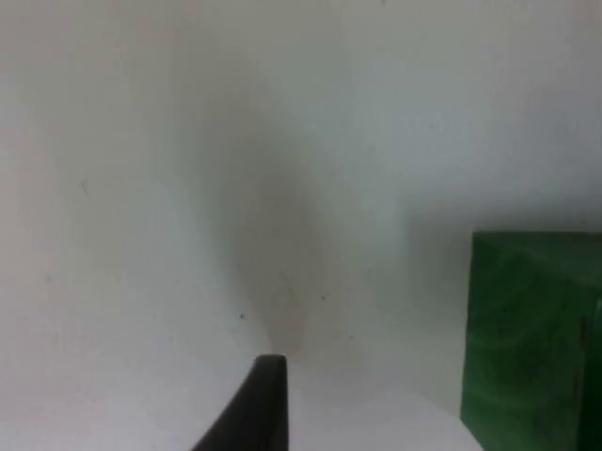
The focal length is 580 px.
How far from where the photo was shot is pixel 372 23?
13.0cm

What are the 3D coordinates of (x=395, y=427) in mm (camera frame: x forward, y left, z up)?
(146, -23, -49)

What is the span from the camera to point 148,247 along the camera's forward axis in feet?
0.440

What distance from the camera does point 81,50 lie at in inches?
4.97

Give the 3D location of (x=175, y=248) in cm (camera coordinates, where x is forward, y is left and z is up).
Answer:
(13.5, 3.0, -0.3)

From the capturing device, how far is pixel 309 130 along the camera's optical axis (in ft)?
0.436

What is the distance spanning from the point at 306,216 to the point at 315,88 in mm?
29

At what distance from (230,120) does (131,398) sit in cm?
7.0

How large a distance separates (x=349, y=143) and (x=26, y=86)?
0.236ft

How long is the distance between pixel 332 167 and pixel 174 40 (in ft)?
0.147

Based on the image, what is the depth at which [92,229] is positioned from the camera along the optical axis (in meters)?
0.132

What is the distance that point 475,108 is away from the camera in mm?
135

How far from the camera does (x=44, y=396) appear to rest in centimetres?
13.8

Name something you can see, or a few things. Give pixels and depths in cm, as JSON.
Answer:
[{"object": "green cube", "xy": [531, 339], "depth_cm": 11.1}]

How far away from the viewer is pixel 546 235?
0.138m
